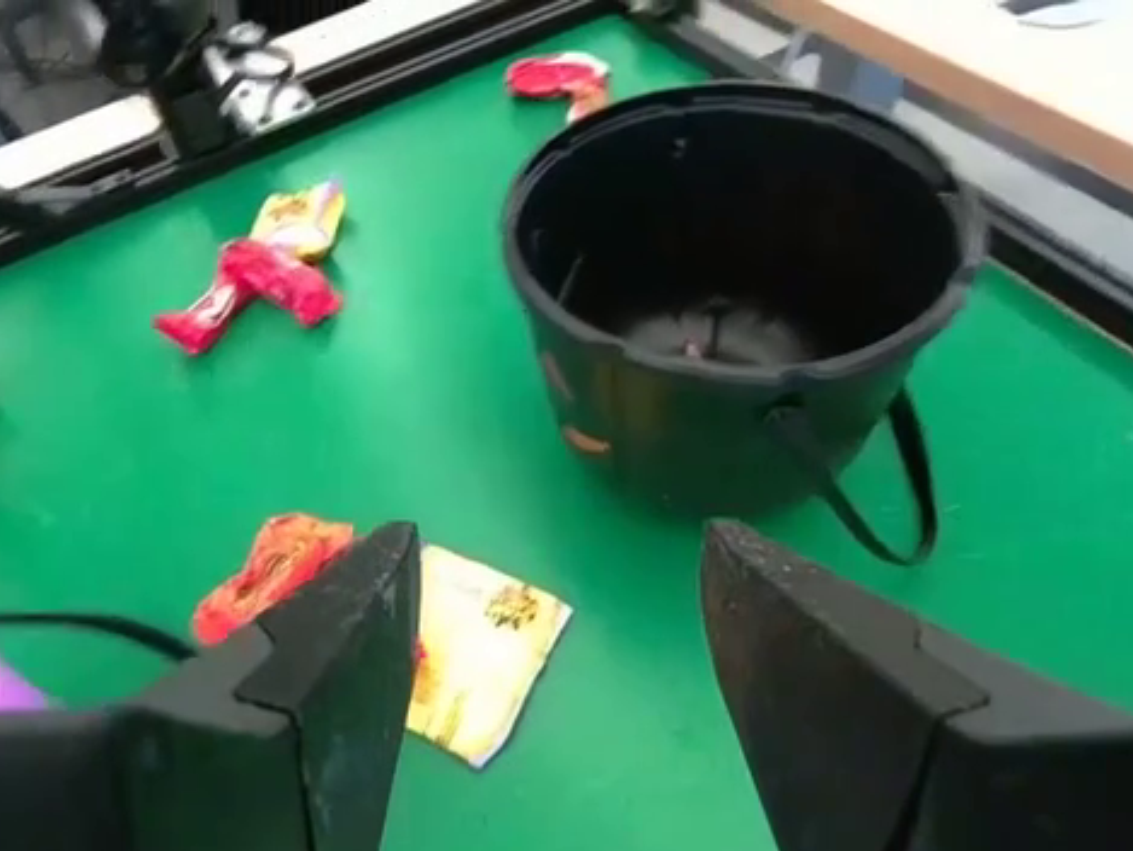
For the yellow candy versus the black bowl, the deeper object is the black bowl.
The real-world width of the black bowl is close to 14 centimeters.
